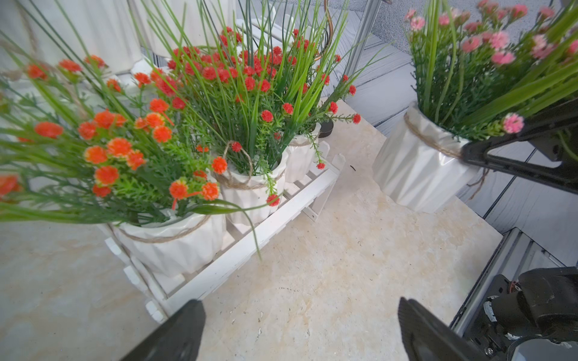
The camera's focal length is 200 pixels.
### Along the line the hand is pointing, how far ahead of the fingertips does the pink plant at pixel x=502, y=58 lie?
115 millimetres

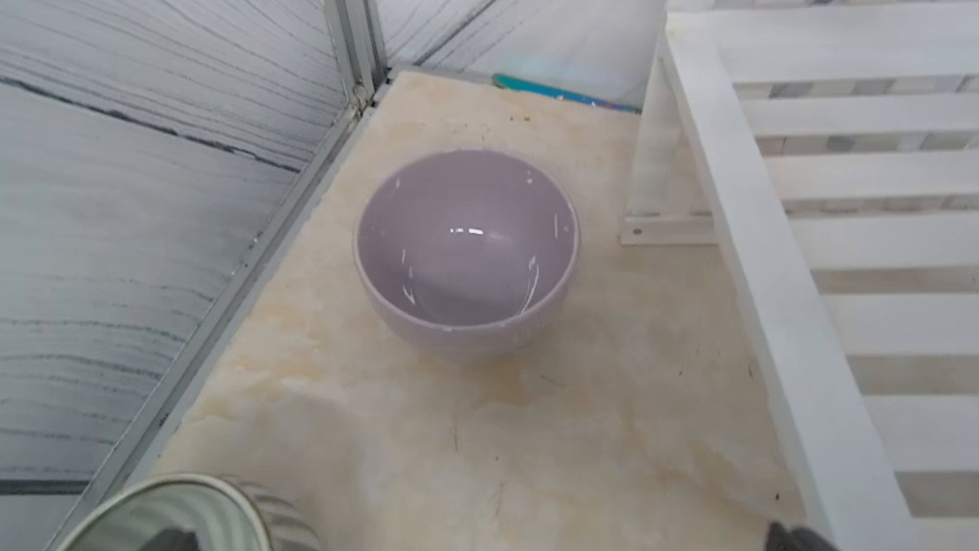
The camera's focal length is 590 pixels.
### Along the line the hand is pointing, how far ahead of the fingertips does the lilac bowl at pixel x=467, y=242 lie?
239 millimetres

